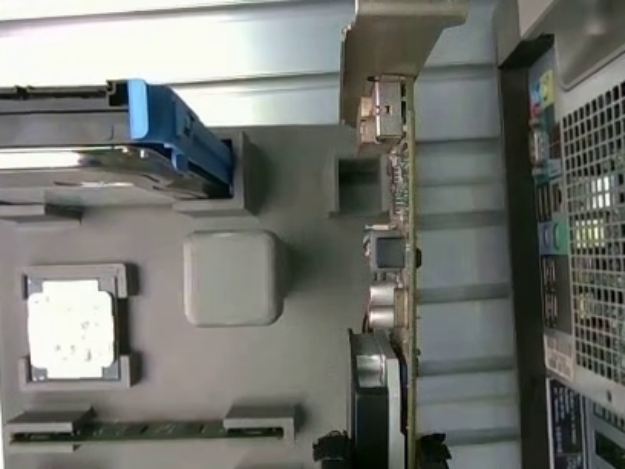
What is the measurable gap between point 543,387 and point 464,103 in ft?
0.511

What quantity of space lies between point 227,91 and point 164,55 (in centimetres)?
3.9

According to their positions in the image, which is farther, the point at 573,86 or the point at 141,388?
the point at 141,388

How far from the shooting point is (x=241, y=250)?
182 mm

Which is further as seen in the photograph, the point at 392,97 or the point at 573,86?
the point at 573,86

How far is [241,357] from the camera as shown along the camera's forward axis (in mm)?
321

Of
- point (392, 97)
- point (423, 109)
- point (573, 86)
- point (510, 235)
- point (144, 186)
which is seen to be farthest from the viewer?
point (423, 109)

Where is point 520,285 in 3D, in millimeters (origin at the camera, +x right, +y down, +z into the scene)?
(107, 26, 304)

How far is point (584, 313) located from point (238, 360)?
0.175m

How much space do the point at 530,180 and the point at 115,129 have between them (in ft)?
0.691

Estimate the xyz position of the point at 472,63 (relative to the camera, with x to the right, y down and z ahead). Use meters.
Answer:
(0.086, -0.091, 0.324)

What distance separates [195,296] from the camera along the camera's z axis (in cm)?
18.3

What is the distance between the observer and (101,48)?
337 millimetres

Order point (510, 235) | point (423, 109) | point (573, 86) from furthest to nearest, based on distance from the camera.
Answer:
1. point (423, 109)
2. point (510, 235)
3. point (573, 86)

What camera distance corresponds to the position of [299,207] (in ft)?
1.056

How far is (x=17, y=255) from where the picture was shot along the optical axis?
12.97 inches

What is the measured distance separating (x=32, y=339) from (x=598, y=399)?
0.271 meters

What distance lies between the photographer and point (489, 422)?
31.9 centimetres

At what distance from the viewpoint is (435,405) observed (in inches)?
12.65

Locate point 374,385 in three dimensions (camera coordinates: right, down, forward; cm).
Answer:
(1.5, 3.7, 14.5)

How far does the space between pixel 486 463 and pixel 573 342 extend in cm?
9.5

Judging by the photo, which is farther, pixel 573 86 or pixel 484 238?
pixel 484 238

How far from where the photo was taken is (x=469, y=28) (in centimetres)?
32.5
